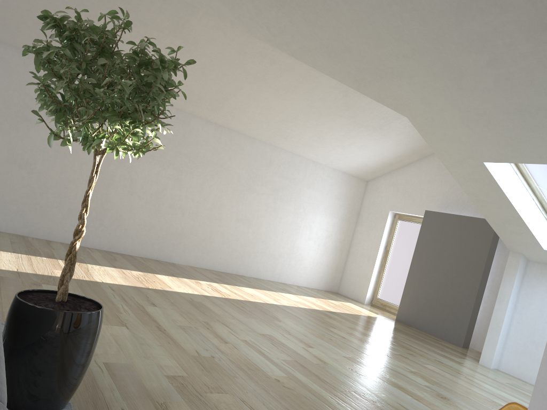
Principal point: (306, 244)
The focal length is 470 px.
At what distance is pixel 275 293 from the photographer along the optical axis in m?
8.53

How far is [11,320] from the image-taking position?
2.26m

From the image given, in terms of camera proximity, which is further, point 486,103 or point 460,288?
point 460,288

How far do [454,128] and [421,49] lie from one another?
1.09 m

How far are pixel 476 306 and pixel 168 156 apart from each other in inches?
238

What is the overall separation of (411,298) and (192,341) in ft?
18.9

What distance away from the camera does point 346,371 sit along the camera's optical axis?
4.65 metres

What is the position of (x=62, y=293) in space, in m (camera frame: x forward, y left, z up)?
(2.42, 1.25, -0.25)

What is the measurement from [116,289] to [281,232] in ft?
16.6

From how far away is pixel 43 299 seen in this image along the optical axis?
2.38 m

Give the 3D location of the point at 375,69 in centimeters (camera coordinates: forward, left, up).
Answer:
(492, -72, 181)

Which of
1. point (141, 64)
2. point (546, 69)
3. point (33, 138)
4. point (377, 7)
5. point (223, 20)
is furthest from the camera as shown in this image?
point (33, 138)

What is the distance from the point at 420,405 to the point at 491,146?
2739 millimetres

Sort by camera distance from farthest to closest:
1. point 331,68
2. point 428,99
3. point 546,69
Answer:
point 331,68, point 428,99, point 546,69

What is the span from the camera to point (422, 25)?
4.02 meters

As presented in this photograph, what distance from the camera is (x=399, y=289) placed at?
399 inches

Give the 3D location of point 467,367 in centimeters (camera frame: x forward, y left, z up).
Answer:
(649, -220, -168)

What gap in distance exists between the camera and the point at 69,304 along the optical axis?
2.44m

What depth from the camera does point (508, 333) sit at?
6.90m

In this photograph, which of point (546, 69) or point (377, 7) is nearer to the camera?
point (546, 69)

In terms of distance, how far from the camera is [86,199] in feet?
7.89

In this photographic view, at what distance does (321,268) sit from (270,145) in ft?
10.2

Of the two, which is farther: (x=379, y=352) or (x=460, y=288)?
(x=460, y=288)
